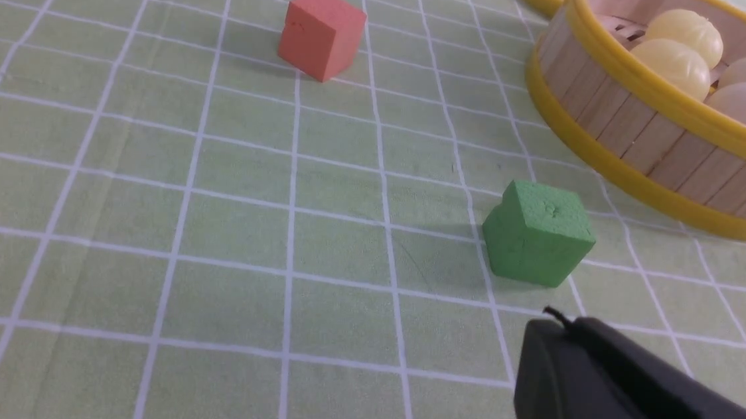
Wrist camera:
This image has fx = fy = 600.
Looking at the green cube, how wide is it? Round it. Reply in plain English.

I'd say 2 inches.

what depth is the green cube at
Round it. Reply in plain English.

About 11 inches.

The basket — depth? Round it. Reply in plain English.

The basket sits about 14 inches away.

